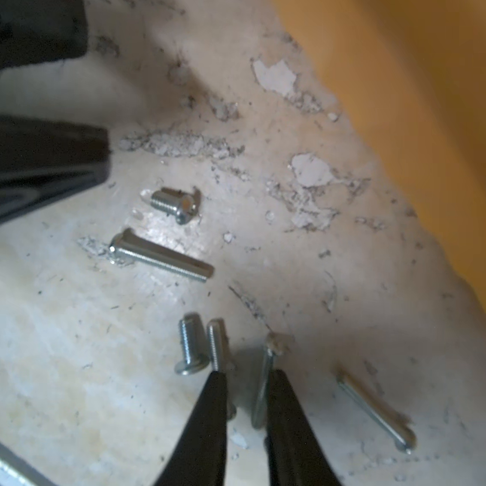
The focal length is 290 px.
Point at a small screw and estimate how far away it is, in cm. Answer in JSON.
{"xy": [175, 202], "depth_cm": 8.8}
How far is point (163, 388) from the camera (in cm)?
10.6
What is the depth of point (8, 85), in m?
0.091
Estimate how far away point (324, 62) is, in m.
0.084
